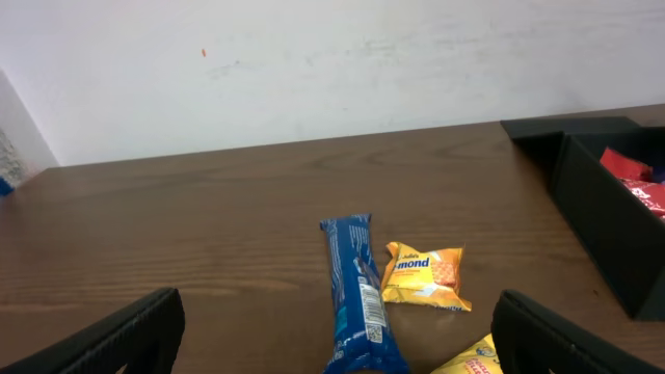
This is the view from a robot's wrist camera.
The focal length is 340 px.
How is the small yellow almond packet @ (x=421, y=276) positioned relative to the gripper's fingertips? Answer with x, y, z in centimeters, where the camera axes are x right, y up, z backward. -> [7.2, -4.0, -18.3]
